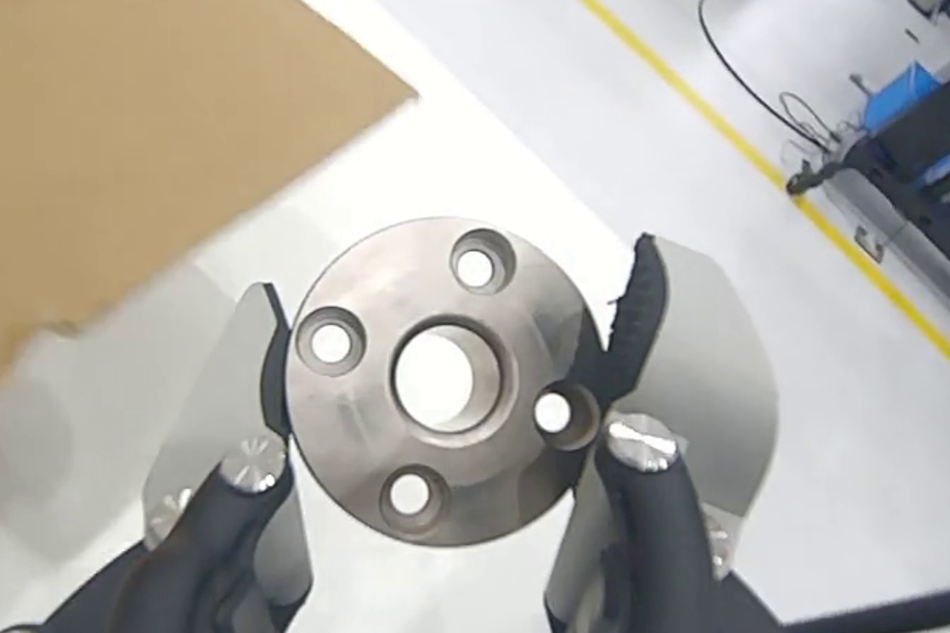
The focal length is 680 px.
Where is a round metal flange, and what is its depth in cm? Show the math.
Position in the image: (475, 472)
Endpoints: (439, 544), (445, 218)
Size in pixels = sqrt((445 - 439)^2 + (544 - 218)^2) = 326 px
Real size: about 5.2 cm
Distance = focal length * real size / size in pixels = 680 * 5.2 / 326 = 10.8 cm
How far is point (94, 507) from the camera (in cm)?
30.1
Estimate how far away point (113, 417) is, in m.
0.321
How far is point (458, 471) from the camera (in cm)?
10.7
